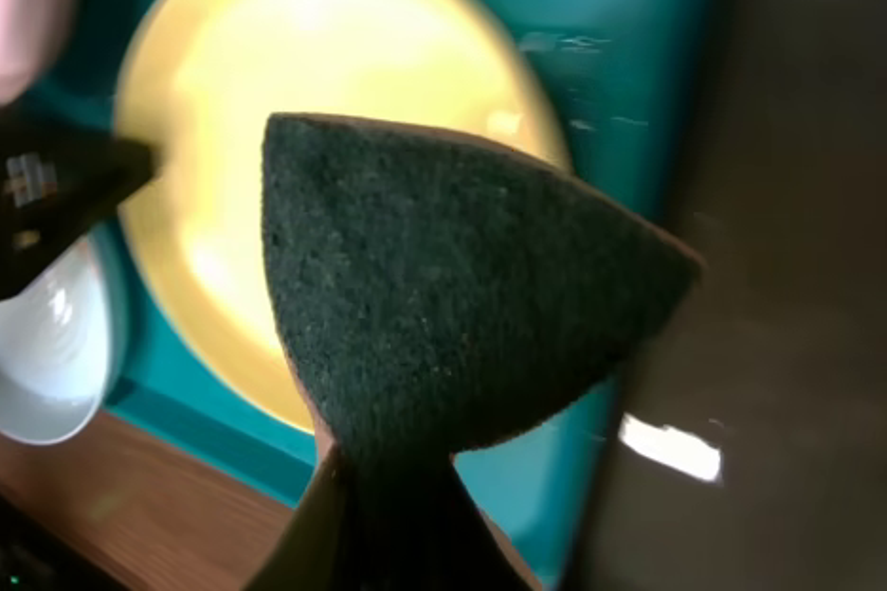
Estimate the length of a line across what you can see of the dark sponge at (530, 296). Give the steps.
True size: about 4.8 cm
Edges: (269, 286), (674, 303)
Apparent size = sqrt((674 - 269)^2 + (303 - 286)^2) = 405 px
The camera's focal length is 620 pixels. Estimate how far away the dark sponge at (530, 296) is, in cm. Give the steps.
Depth = focal length * true size / apparent size = 620 * 4.8 / 405 = 7.3 cm
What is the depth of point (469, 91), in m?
0.20
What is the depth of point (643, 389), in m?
0.20
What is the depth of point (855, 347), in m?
0.17
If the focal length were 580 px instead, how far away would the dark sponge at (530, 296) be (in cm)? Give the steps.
Depth = focal length * true size / apparent size = 580 * 4.8 / 405 = 6.9 cm
